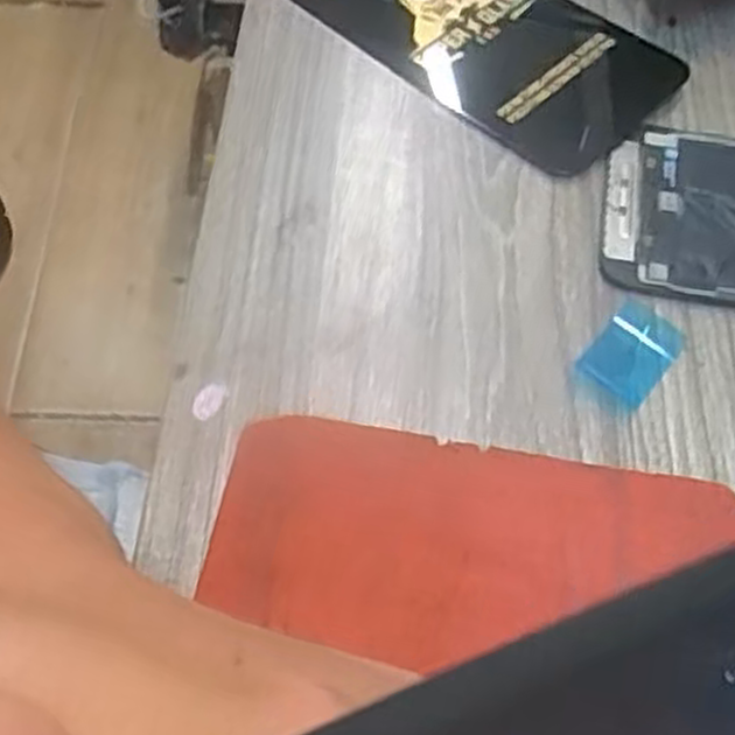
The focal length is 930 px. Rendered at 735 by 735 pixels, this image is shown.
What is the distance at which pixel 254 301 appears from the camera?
28.9 centimetres

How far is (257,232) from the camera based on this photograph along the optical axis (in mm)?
303

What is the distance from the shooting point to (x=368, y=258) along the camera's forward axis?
0.300 m

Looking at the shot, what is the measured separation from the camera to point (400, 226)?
308mm

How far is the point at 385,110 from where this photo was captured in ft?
1.099

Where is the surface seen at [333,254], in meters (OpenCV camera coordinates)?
(-0.010, -0.034, 0.301)

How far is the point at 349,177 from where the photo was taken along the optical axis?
0.318 m

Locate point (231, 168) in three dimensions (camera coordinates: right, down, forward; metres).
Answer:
(-0.044, -0.063, 0.318)

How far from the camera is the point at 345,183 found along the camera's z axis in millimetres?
317

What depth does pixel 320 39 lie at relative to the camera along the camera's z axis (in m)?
0.359

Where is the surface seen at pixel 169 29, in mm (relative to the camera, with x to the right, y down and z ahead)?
(-207, -349, 1047)

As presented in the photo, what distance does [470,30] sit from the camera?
0.356 meters
